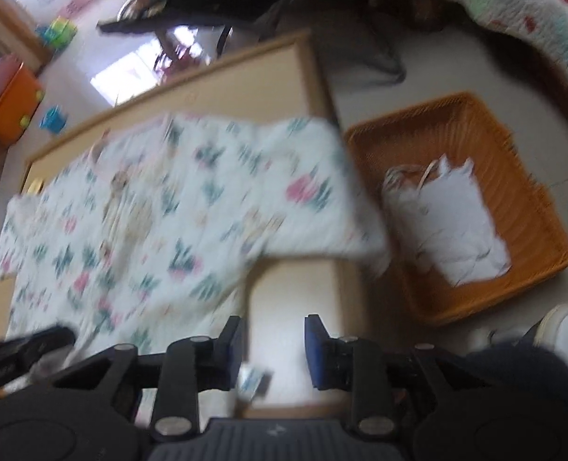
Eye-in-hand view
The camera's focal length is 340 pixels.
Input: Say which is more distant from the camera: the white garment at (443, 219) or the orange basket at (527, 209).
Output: The white garment
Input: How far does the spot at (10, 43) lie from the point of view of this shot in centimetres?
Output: Approximately 191.4 centimetres
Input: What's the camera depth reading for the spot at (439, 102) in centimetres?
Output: Approximately 60.9 centimetres
